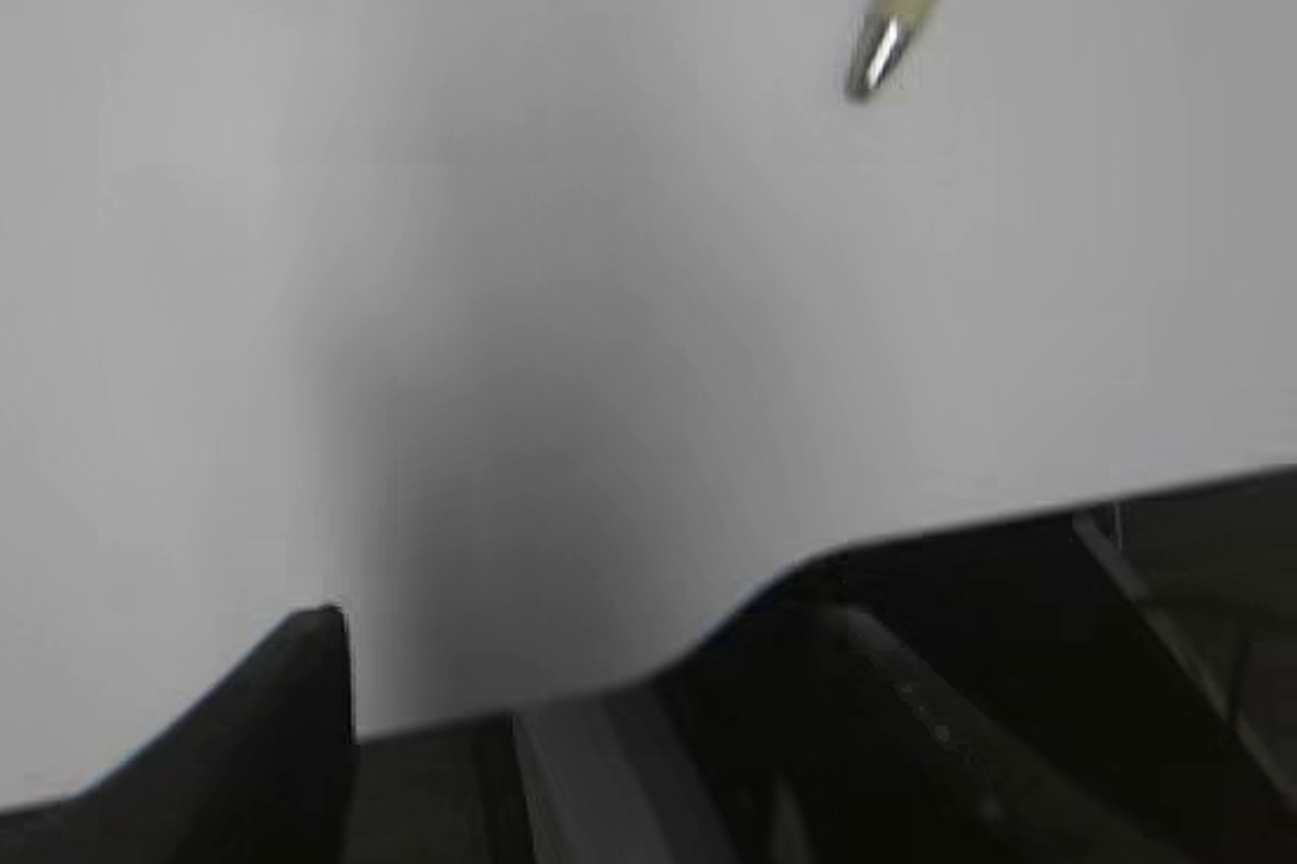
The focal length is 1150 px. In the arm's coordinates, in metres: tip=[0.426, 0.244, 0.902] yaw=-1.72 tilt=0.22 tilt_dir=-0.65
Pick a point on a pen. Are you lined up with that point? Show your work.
Pen: at (909, 3)
Going straight down, the gripper lands at: (501, 442)
Offset right in the image ≈ 0.081 m
Offset up in the image ≈ 0.090 m
Image right, in the arm's axes = (cos(yaw), sin(yaw)) = (cos(-1.72), sin(-1.72)) = (-0.149, -0.989)
Image up, in the arm's axes = (-sin(yaw), cos(yaw)) = (0.989, -0.149)
Move = offset right * image right + offset up * image up = 0.081 * (-0.149, -0.989) + 0.090 * (0.989, -0.149) = (0.077, -0.094) m
Target = tip + move = (0.426, 0.244) + (0.077, -0.094) = (0.503, 0.150) m
Length of the move = sqrt(0.077^2 + (-0.094)^2) = 0.122 m
Lined up (within 0.02 m)? 0.122 >= 0.02, so no
